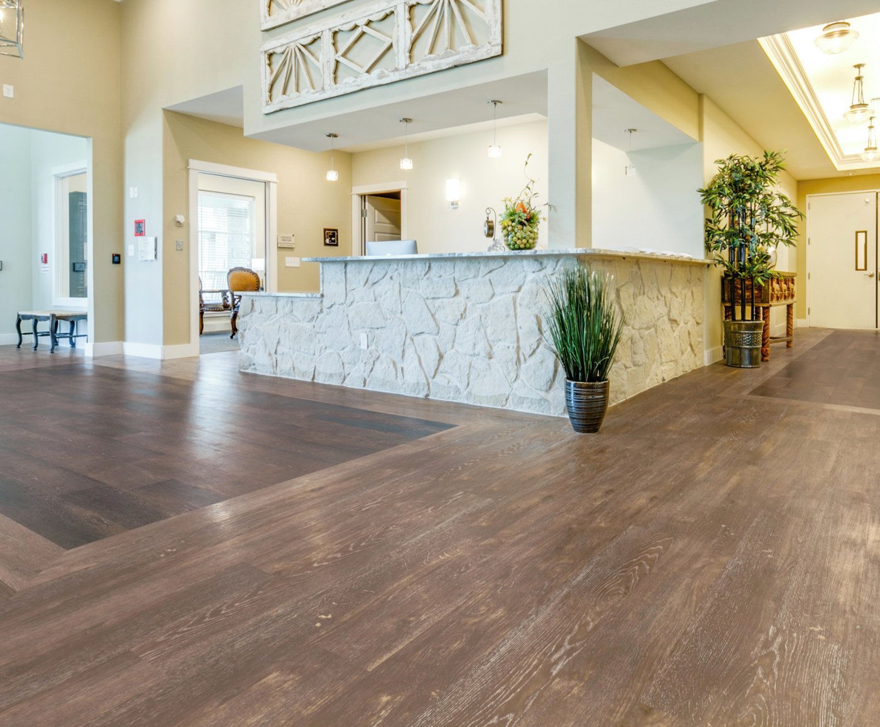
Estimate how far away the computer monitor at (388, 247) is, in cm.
476.6
